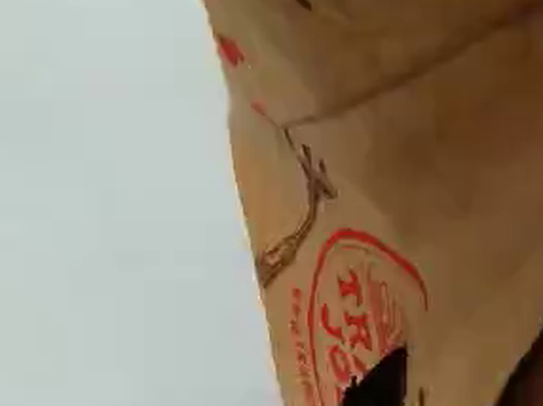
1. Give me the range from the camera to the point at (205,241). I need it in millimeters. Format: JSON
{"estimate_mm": 1021}
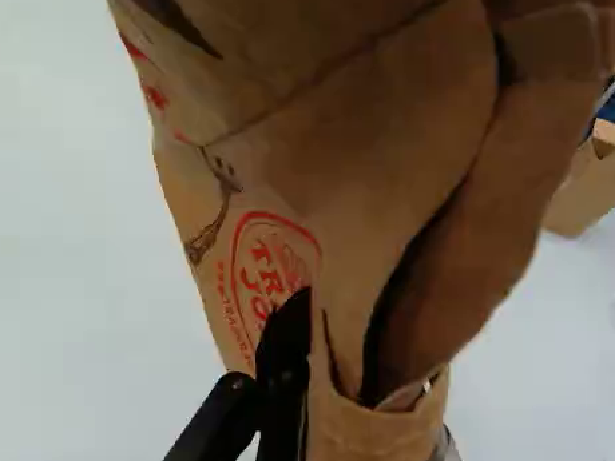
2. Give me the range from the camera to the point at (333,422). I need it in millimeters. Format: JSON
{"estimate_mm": 105}
